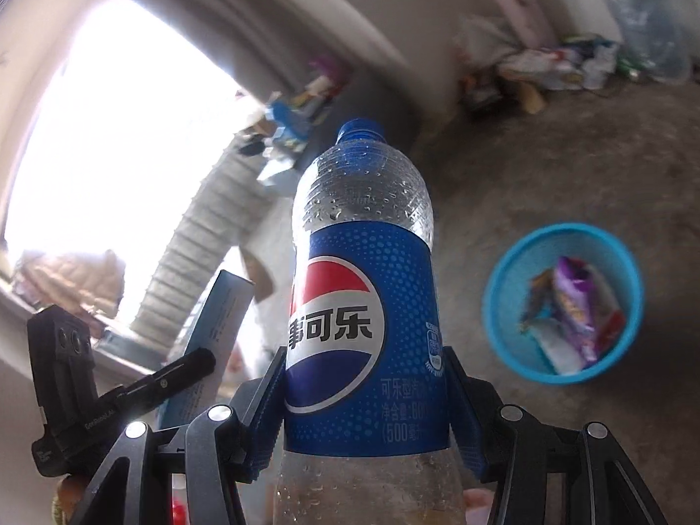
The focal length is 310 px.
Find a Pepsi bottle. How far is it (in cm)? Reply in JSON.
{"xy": [370, 516], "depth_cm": 6.9}
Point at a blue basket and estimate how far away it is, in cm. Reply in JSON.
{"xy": [537, 252], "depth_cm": 45.0}
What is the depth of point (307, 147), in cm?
94.0
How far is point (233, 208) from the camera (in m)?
2.215
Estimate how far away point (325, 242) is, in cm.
11.1
